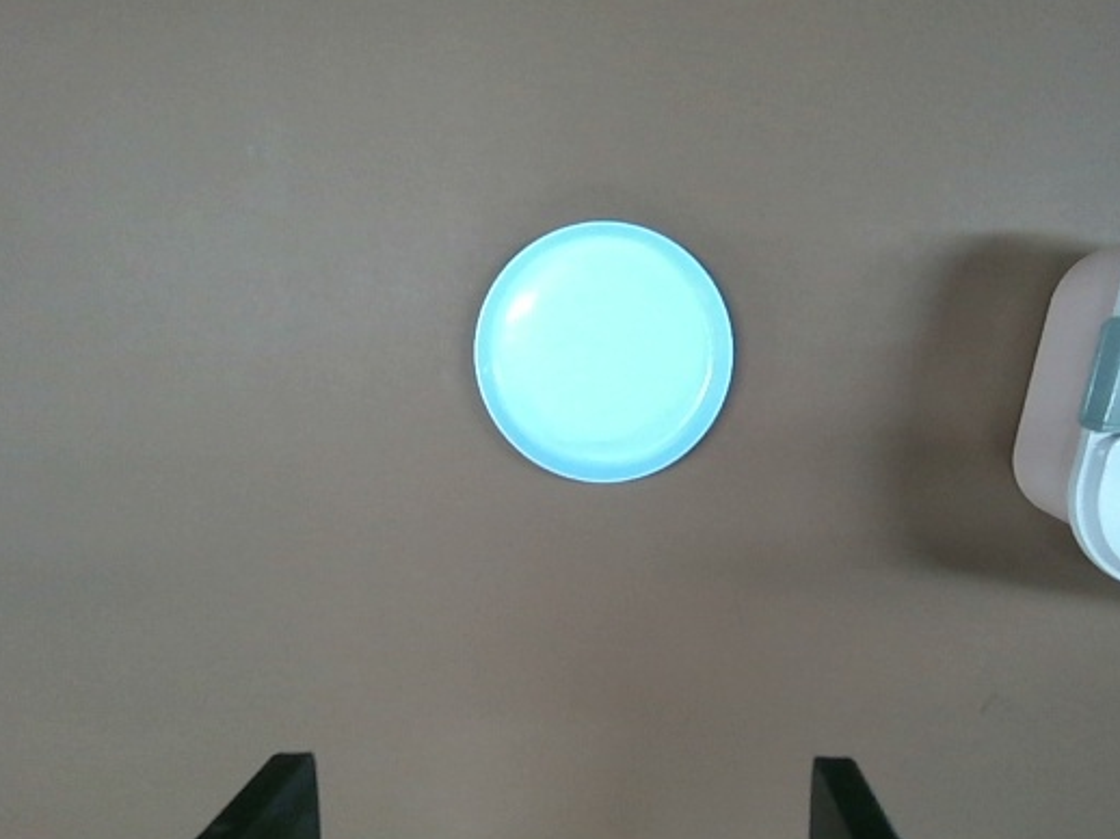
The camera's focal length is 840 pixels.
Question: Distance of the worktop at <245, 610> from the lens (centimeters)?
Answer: It's 65.5 centimeters away.

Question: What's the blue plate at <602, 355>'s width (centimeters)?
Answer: About 18.8 centimeters, judging by the image.

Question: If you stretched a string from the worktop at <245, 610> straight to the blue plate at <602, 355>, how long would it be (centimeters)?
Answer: I'd say 34.3 centimeters.

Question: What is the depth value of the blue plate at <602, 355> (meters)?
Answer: The camera is 0.617 meters from the blue plate at <602, 355>.

